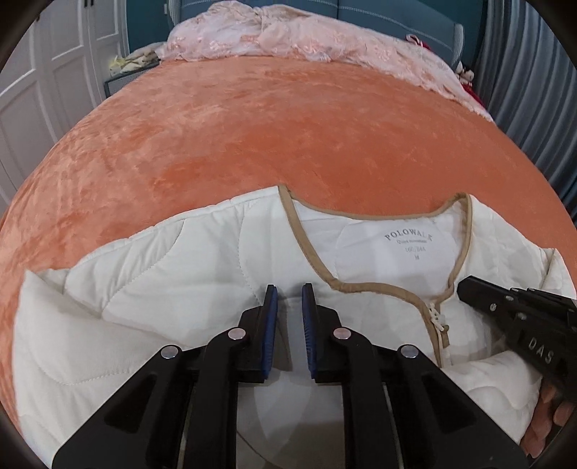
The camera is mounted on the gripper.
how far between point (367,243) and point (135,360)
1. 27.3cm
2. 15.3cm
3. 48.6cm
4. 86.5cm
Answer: 2
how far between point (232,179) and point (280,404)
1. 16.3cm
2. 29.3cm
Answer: 1
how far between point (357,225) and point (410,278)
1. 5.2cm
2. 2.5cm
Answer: 1
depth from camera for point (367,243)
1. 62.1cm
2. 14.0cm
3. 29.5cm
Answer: 2
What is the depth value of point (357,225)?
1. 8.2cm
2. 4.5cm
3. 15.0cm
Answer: 3
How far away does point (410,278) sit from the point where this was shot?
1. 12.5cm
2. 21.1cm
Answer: 1
